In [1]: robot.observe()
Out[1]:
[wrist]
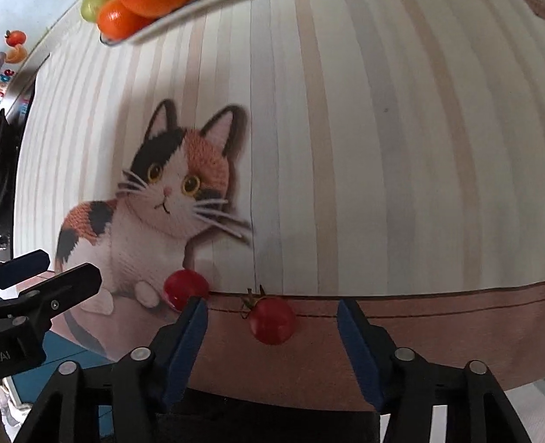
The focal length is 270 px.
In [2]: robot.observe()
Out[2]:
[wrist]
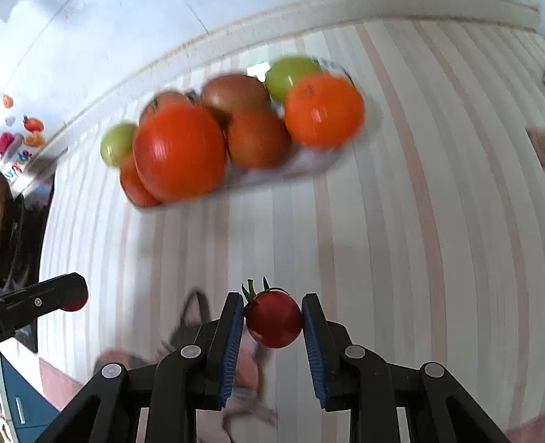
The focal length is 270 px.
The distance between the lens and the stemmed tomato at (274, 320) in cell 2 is 0.106 m.
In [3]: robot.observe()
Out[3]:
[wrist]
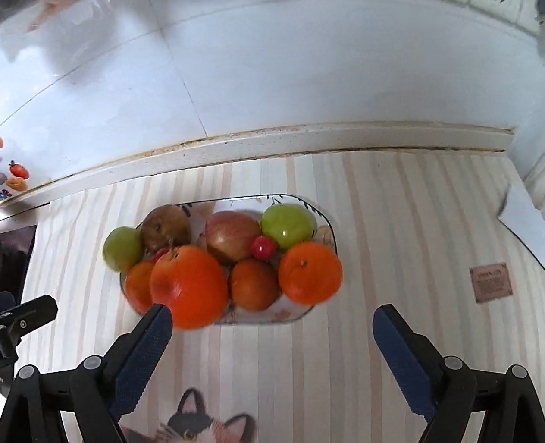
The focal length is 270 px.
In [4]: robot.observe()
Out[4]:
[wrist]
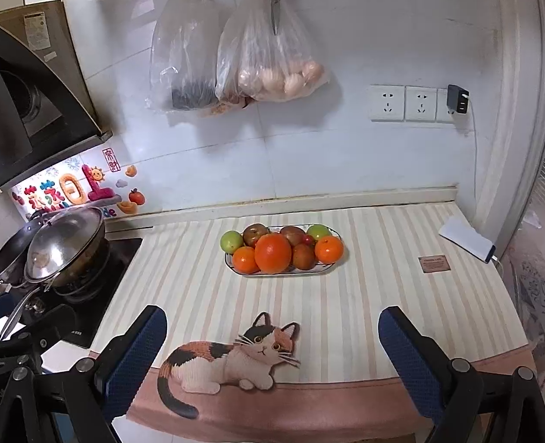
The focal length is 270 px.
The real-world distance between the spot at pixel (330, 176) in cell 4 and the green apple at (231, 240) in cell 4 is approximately 0.315 m.
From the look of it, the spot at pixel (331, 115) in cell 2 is 0.173 m from the camera.
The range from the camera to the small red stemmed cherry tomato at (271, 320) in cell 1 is 0.137 m.
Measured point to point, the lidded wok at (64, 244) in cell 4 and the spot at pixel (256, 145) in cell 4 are 0.581 m apart.
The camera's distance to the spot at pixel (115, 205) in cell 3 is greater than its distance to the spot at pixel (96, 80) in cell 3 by 0.148 m.
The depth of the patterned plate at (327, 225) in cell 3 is 0.304 m.
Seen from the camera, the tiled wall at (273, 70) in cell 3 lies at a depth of 0.287 m.
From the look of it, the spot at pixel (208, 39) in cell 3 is 0.243 m from the camera.
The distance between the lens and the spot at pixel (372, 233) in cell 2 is 0.201 m.
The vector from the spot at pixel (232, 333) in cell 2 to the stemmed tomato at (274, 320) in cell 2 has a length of 0.024 m.
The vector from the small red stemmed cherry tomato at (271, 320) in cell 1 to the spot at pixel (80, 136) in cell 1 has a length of 0.289 m.
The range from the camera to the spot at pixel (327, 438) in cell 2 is 0.160 m.
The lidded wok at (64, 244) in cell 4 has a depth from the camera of 0.547 m.
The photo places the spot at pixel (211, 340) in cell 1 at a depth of 0.166 m.
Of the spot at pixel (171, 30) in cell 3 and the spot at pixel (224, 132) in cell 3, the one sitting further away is the spot at pixel (224, 132) in cell 3.
